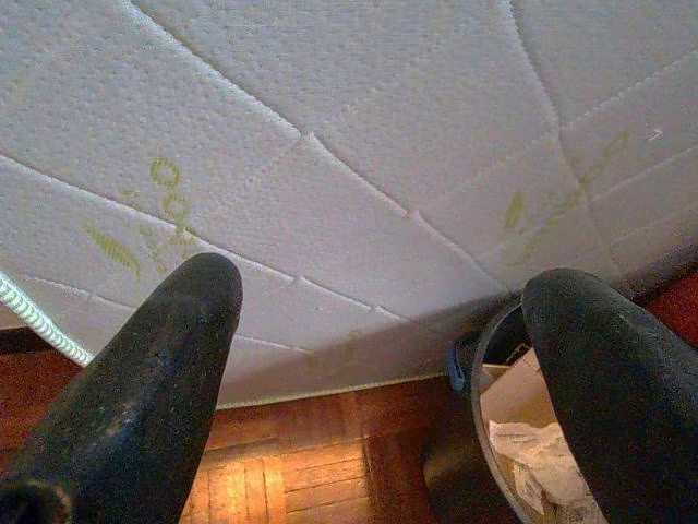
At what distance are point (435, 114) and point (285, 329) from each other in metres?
0.244

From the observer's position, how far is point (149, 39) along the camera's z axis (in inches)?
6.21

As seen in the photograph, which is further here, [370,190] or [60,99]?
[370,190]

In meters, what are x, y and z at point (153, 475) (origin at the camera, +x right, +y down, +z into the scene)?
(-0.027, 0.029, 0.060)

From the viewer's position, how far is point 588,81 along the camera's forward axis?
210 millimetres

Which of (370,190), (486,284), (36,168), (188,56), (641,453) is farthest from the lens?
(486,284)

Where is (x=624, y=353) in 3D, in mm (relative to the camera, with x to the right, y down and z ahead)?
(42, 14, 68)

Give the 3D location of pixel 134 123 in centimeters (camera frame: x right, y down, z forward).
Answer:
(-9.3, -6.0, 18.6)

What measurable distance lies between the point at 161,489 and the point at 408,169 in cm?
20.4

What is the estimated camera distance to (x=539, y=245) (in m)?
0.344

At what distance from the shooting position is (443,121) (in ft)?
0.703

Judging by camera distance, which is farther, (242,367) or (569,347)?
(242,367)

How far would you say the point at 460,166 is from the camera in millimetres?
245

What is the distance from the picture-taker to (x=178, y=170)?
211mm

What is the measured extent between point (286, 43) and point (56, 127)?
10.2cm

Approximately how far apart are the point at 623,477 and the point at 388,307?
0.325 m

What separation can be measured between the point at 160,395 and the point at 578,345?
2.75 inches

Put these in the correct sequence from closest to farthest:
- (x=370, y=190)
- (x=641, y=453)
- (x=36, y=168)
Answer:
(x=641, y=453) < (x=36, y=168) < (x=370, y=190)

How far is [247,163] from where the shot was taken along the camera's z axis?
214 mm

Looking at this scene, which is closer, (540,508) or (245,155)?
(245,155)

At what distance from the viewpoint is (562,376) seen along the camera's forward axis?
84 millimetres

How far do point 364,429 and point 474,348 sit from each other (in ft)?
0.922

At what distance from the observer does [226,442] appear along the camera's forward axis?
58.2cm
